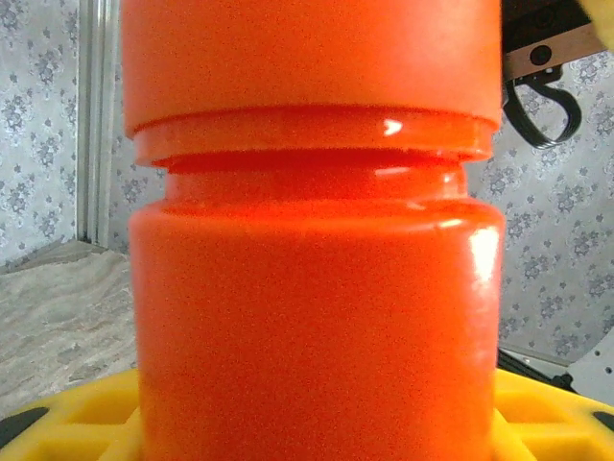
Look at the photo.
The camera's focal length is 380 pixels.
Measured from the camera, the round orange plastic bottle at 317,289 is 4.6 centimetres away.
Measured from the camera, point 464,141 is 5.1 centimetres away.
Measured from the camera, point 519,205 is 62.9 centimetres away.
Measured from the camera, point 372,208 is 4.9 centimetres away.
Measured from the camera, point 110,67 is 64.2 centimetres away.
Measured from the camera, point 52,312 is 50.6 centimetres away.
